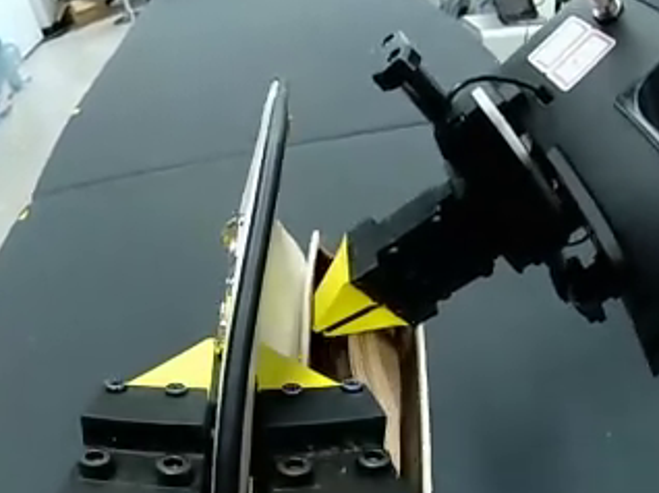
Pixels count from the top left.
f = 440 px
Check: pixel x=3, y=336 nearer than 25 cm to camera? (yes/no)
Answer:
no
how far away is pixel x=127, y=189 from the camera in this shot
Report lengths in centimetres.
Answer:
47.9
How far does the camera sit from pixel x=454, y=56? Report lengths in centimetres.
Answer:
61.7
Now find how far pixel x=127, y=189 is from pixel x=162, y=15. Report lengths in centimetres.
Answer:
75.7
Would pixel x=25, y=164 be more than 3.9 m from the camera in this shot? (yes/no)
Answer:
no
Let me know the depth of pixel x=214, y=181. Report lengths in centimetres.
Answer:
47.2
